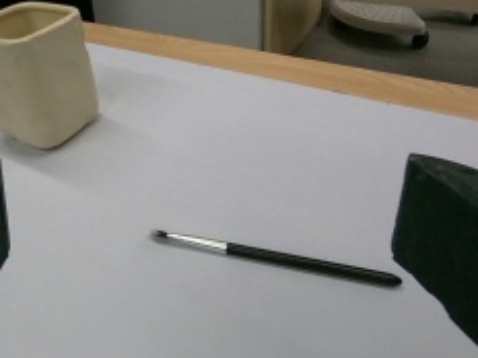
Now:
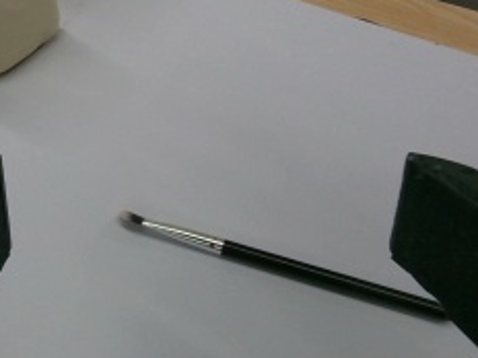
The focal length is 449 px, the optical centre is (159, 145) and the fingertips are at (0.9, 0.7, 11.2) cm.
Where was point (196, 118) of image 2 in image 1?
[207, 165]
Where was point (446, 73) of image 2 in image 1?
[397, 122]
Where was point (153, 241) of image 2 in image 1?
[177, 248]
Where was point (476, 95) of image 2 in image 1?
[421, 136]
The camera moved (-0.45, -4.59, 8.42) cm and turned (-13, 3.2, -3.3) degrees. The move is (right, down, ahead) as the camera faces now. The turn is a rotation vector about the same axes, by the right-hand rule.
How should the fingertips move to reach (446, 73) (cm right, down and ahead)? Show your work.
Match in image 1: (397, 122)
Lens distortion: small
Corrected for the turn = (397, 122) rotated by (13, -3.2, 3.3) degrees = (377, 32)
Parallax in x = 377 - 446 = -69 px
Pixels from centre = 377 - 159 = 218 px
Depth = (focal length × move right - pixels from centre × move ahead) / parallax = (449 × (-0.45) - 218 × 8.42) / (-69) = (-202.05 - 1835.56) / (-69) = -2037.61 / (-69) = 29.5 cm
Right of the camera = (x - centre x) × depth / focal length = (446 - 159) × 29.5 / 449 = 18.9 cm
Down from the camera = (y - centre y) × depth / focal length = (73 - 145) × 29.5 / 449 = -4.7 cm
From the fingertips = (right, down, depth) - fingertips = (18.9, -4.7, 29.5) - (0.9, 0.7, 11.2) = (18.0, -5.4, 18.3) cm
If I closed now, would that point be between the fingertips? no
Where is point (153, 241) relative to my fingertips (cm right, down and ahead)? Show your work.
Match in image 1: (177, 248)
Lens distortion: small
Corrected for the turn = (177, 248) rotated by (13, -3.2, 3.3) degrees = (149, 145)
Parallax in y = 145 - 241 = -96 px
Pixels from centre = 145 - 145 = 0 px
Depth = (focal length × move down - pixels from centre × move ahead) / parallax = (449 × (-4.59) - 0 × 8.42) / (-96) = (-2060.91 - 0) / (-96) = -2060.91 / (-96) = 21.5 cm
Right of the camera = (x - centre x) × depth / focal length = (153 - 159) × 21.5 / 449 = -0.3 cm
Down from the camera = (y - centre y) × depth / focal length = (241 - 145) × 21.5 / 449 = 4.6 cm
From the fingertips = (right, down, depth) - fingertips = (-0.3, 4.6, 21.5) - (0.9, 0.7, 11.2) = (-1.2, 3.9, 10.3) cm
If I closed now, would that point be between the fingertips? no
